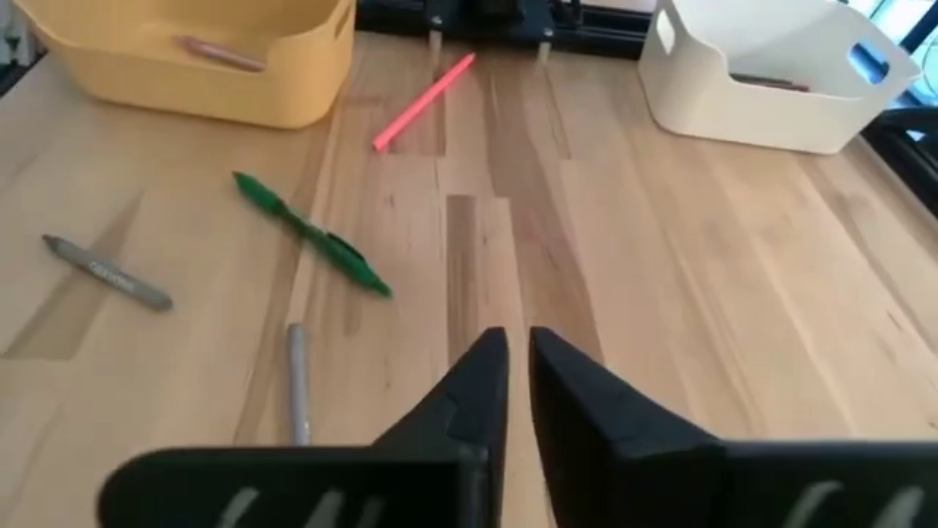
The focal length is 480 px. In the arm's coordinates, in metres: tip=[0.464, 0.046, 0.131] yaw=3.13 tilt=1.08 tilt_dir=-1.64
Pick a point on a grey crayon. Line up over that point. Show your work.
Grey crayon: at (93, 264)
Going straight down, the gripper lands at: (466, 505)
Offset right in the picture: about -0.208 m
Offset up in the picture: about 0.109 m
Picture right, in the arm's axes = (cos(yaw), sin(yaw)) = (cos(3.13), sin(3.13)) = (-1.000, 0.012)
Picture up, in the arm's axes = (-sin(yaw), cos(yaw)) = (-0.012, -1.000)
Move = offset right * picture right + offset up * picture up = -0.208 * (-1.000, 0.012) + 0.109 * (-0.012, -1.000) = (0.207, -0.111) m
Goal = tip + move = (0.464, 0.046) + (0.207, -0.111) = (0.671, -0.065) m
Distance to move = sqrt(0.207^2 + (-0.111)^2) = 0.235 m
Lined up to begin with (within 0.02 m)? 0.235 >= 0.02, so no
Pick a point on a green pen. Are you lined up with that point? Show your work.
Green pen: at (330, 244)
Going straight down, the gripper lands at: (466, 505)
Offset right in the picture: about -0.086 m
Offset up in the picture: about 0.137 m
Picture right, in the arm's axes = (cos(yaw), sin(yaw)) = (cos(3.13), sin(3.13)) = (-1.000, 0.012)
Picture up, in the arm's axes = (-sin(yaw), cos(yaw)) = (-0.012, -1.000)
Move = offset right * picture right + offset up * picture up = -0.086 * (-1.000, 0.012) + 0.137 * (-0.012, -1.000) = (0.084, -0.138) m
Goal = tip + move = (0.464, 0.046) + (0.084, -0.138) = (0.548, -0.092) m
Distance to move = sqrt(0.084^2 + (-0.138)^2) = 0.162 m
Lined up (within 0.02 m)? 0.162 >= 0.02, so no
